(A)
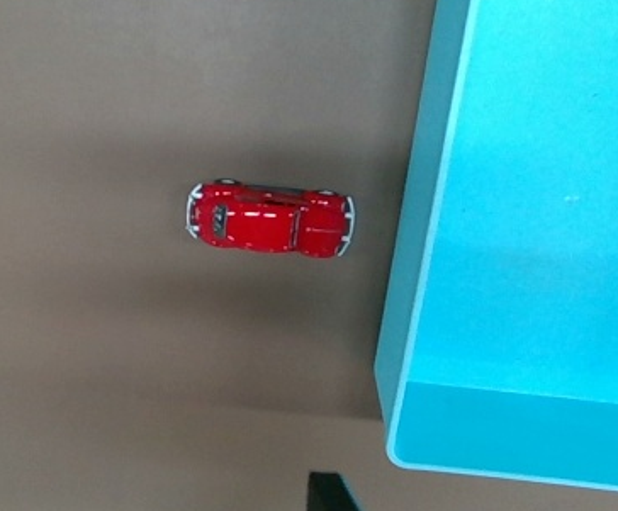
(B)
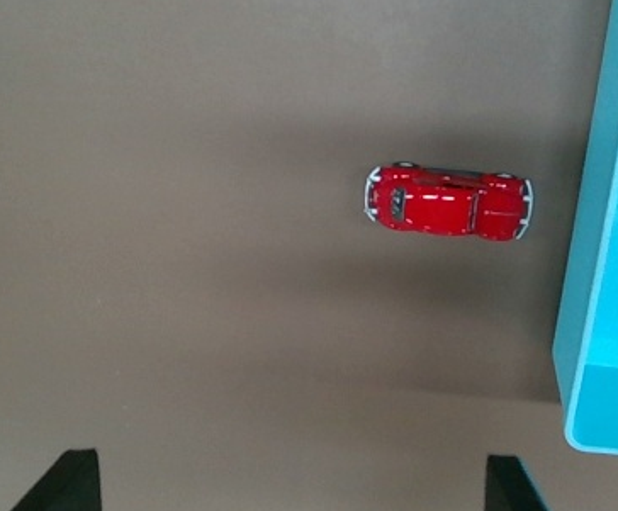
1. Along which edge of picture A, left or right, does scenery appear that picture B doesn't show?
right
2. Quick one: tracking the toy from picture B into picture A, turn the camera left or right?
left
